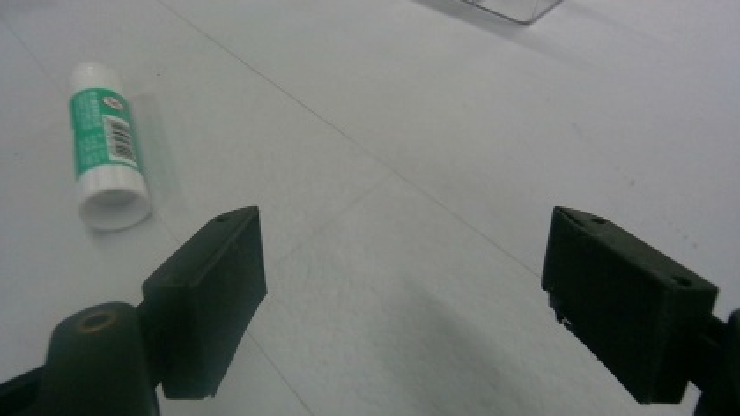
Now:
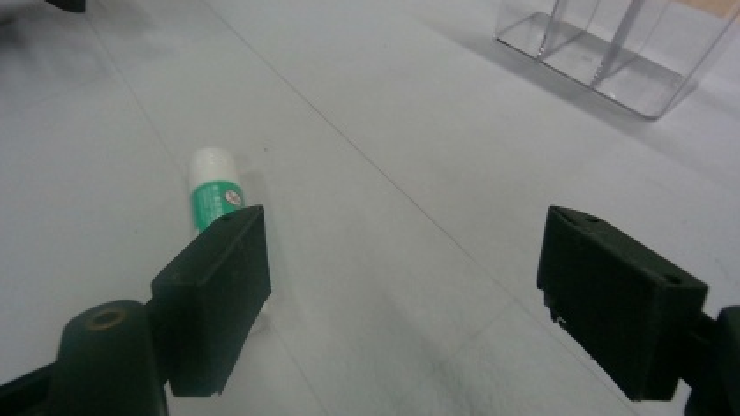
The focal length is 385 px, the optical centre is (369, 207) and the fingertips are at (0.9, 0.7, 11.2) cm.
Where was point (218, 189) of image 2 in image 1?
[96, 94]
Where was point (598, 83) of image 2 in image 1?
[480, 0]
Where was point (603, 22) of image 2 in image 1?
out of view
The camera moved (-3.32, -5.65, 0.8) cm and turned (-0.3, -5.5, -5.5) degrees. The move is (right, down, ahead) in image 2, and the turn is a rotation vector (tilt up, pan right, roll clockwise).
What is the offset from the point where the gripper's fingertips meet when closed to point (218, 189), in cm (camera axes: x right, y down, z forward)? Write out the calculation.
In image 1: (96, 94)
Lens distortion: small
With the camera's turn undone = (96, 94) rotated by (0.3, 5.5, 5.5) degrees = (159, 76)
Disparity in y = 76 − 189 = -113 px
Pixels from centre = 76 − 207 = -131 px
Depth = (focal length × move down − pixels from centre × move ahead) / disparity = (385 × (-5.65) − (-131) × 0.8) / (-113) = (-2175.25 − (-104.8)) / (-113) = -2070.45 / (-113) = 18.3 cm
Right of the camera = (x − centre x) × depth / focal length = (218 − 369) × 18.3 / 385 = -7.2 cm
Down from the camera = (y − centre y) × depth / focal length = (189 − 207) × 18.3 / 385 = -0.9 cm
Offset = (right, down, depth) − fingertips = (-7.2, -0.9, 18.3) − (0.9, 0.7, 11.2) = (-8.1, -1.6, 7.1) cm
Between the fingers? no
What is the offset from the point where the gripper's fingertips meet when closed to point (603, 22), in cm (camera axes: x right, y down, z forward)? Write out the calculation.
In image 1: out of view, so can't triangulate
Estimated depth ≈ 21.7 cm
Right of the camera ≈ 13.4 cm
Down from the camera ≈ -10.6 cm
Offset = (right, down, depth) − fingertips = (13.4, -10.6, 21.7) − (0.9, 0.7, 11.2) = (12.5, -11.3, 10.5) cm
Between the fingers? no
